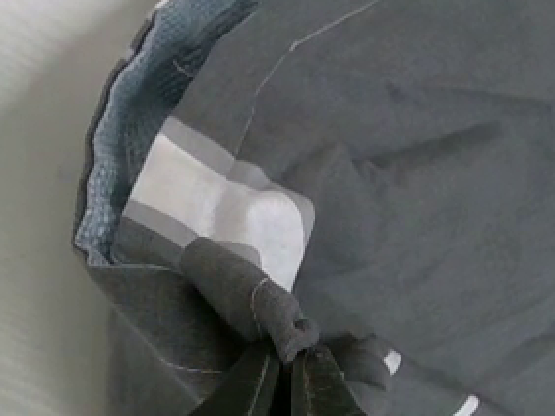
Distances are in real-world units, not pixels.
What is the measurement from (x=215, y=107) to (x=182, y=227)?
43 mm

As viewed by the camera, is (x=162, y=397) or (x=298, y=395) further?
(x=162, y=397)

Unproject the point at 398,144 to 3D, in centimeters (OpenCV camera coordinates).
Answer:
(4.7, -2.4, 30.2)

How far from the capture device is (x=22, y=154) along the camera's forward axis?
0.791 ft

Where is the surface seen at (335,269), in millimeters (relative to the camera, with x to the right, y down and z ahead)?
(22, 23, 287)

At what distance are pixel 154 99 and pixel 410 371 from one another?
14.6 centimetres

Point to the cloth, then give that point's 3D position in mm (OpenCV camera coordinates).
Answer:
(508, 144), at (101, -27, 334)

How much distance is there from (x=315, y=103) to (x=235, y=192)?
0.05 metres

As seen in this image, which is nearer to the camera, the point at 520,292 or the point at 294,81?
the point at 294,81

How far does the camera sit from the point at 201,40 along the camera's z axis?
26.4 cm

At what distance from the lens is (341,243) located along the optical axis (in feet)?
0.94

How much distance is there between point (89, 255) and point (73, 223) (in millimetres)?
18

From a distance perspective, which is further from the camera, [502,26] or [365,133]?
[502,26]

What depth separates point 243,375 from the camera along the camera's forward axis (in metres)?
0.12

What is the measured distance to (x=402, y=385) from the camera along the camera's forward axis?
30.4cm

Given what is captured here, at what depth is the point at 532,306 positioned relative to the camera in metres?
0.34

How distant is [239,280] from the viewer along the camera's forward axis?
5.92 inches

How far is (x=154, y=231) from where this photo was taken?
24.1 centimetres
